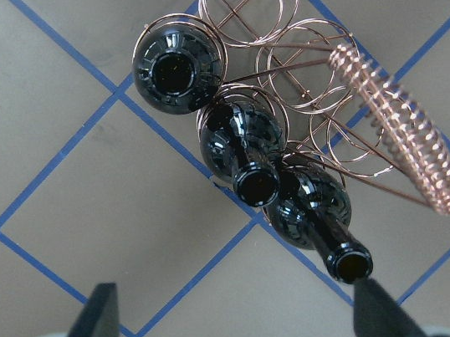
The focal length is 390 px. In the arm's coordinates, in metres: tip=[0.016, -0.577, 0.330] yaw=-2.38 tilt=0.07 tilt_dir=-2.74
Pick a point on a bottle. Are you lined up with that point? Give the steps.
Bottle: at (309, 214)
Spot straight below the gripper: (196, 157)
Gap right in the picture ≈ 0.081 m
Gap up in the picture ≈ -0.018 m
Picture right, in the arm's axes = (cos(yaw), sin(yaw)) = (cos(-2.38), sin(-2.38)) = (-0.724, -0.690)
Picture up, in the arm's axes = (-sin(yaw), cos(yaw)) = (0.690, -0.724)
Move = gap right × picture right + gap up × picture up = 0.081 × (-0.724, -0.690) + (-0.018) × (0.690, -0.724) = (-0.071, -0.043) m
New position = tip + move = (0.016, -0.577) + (-0.071, -0.043) = (-0.055, -0.620) m
Length of the move = √((-0.071)² + (-0.043)²) = 0.083 m
Lined up (within 0.02 m)? 0.083 ≥ 0.02, so no
